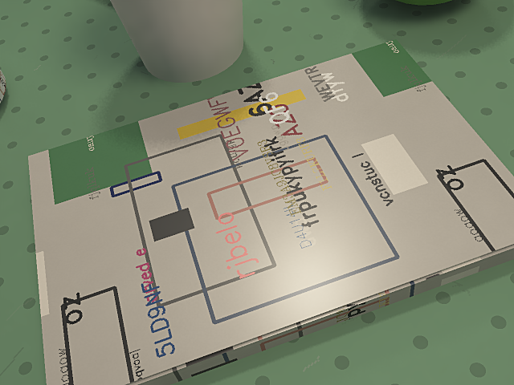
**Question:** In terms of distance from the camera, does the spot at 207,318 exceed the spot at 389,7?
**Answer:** no

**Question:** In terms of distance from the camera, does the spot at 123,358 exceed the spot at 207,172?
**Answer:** no

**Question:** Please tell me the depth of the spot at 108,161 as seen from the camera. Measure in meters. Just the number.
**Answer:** 0.264

